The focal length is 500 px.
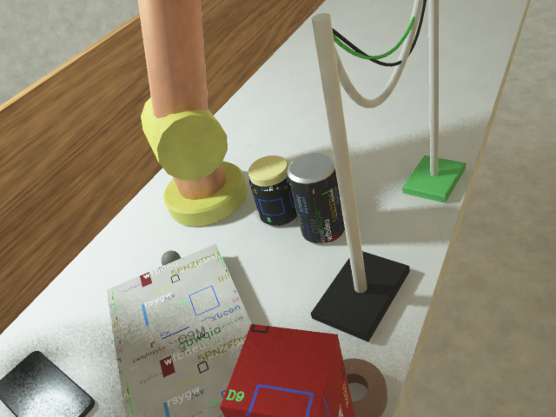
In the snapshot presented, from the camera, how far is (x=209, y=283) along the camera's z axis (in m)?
0.68

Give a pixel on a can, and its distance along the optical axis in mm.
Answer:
(316, 197), 670 mm

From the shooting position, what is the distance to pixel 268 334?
378 millimetres

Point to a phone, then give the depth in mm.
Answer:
(42, 390), 626 mm

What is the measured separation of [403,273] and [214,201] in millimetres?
324

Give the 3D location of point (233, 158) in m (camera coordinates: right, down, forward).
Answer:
(-0.085, -0.095, 0.953)

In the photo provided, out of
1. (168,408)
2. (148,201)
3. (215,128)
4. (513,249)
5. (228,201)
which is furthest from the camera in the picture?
(513,249)

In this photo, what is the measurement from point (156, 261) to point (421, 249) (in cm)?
39.6

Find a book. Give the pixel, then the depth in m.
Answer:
(178, 336), 0.624 m

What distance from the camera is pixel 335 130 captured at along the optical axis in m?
0.48

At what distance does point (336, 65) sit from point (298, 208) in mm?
291

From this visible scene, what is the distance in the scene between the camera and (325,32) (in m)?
0.42

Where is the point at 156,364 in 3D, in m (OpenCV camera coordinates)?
(-0.145, 0.187, 0.599)

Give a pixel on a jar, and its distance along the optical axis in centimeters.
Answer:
(272, 190), 72.9 centimeters

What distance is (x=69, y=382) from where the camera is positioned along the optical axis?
0.63m

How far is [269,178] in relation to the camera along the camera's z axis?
2.362 ft

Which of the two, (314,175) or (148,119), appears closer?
(314,175)

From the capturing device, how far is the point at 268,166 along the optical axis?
74.2 centimetres

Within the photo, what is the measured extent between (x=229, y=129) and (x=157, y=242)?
0.33 metres

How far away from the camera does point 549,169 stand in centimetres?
177.1

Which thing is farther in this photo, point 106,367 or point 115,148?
point 115,148
